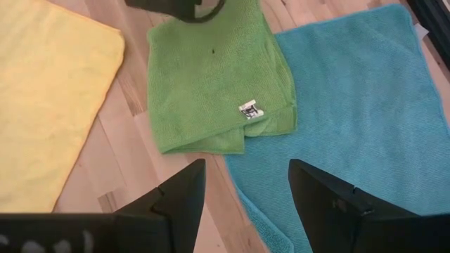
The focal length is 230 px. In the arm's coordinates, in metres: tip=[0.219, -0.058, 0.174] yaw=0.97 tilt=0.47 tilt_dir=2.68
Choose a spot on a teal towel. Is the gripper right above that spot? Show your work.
Teal towel: pixel (352, 105)
Where the gripper would land: (244, 158)
Offset right in the image ≈ 0.140 m
Offset up in the image ≈ 0.068 m
Image right, in the arm's axes = (cos(yaw), sin(yaw)) = (cos(0.97), sin(0.97)) = (0.565, 0.825)
Image up, in the arm's axes = (-sin(yaw), cos(yaw)) = (-0.825, 0.565)
Move = offset right × image right + offset up × image up = 0.140 × (0.565, 0.825) + 0.068 × (-0.825, 0.565) = (0.023, 0.154) m
New position = tip + move = (0.219, -0.058) + (0.023, 0.154) = (0.242, 0.096) m
Distance to move = √(0.023² + 0.154²) = 0.156 m
Lined up (within 0.02 m)? 0.156 ≥ 0.02, so no
